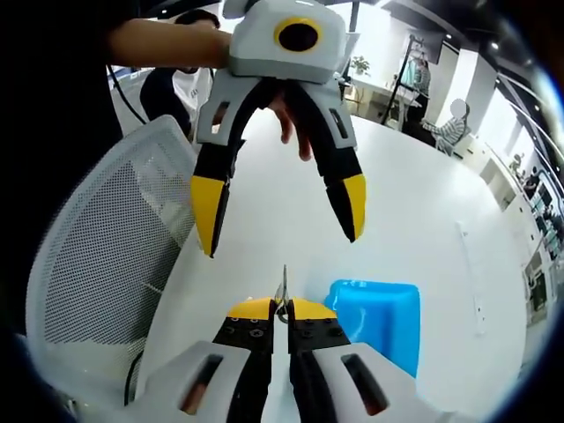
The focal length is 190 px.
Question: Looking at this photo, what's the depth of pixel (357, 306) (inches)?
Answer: The distance from the camera to pixel (357, 306) comes out to 8.3 inches.

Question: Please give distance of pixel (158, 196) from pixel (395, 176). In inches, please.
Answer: Going straight from pixel (158, 196) to pixel (395, 176) covers 19.6 inches.

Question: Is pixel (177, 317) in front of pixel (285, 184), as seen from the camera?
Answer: yes

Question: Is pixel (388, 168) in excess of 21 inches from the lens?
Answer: no

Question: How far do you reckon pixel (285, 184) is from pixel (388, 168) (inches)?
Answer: The distance separating pixel (285, 184) and pixel (388, 168) is roughly 11.1 inches.

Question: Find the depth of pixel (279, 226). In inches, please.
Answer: Relative to the camera, pixel (279, 226) sits at a depth of 11.1 inches.

